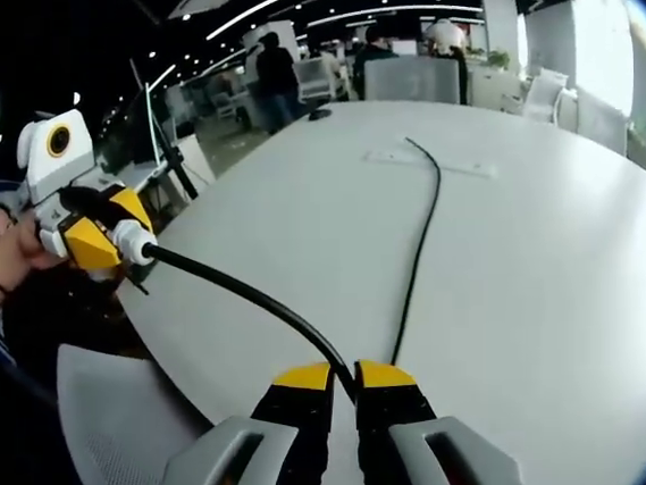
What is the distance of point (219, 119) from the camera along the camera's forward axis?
4.067 metres

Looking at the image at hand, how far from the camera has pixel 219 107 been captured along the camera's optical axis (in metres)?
3.805

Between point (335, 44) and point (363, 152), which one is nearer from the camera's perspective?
point (363, 152)

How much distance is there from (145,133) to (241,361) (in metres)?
0.639

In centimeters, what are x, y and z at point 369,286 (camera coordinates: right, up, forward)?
(5.9, -5.6, 29.8)

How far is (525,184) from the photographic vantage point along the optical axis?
35.6cm

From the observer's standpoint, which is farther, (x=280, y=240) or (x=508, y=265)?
(x=280, y=240)

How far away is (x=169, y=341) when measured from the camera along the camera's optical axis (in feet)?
0.994

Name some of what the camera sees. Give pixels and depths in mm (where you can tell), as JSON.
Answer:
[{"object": "gland", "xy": [136, 247], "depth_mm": 96}, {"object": "cable", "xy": [245, 292]}]

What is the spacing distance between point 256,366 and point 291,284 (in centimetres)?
12.4

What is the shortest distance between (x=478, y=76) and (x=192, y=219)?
11.041ft

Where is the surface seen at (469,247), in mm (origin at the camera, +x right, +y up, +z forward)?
(208, -6, 298)

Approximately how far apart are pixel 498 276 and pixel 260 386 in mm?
327

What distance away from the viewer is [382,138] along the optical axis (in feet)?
2.034

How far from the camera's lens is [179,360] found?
0.276m

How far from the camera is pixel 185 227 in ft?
1.753

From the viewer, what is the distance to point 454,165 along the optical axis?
45.0 cm

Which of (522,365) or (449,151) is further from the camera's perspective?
(449,151)
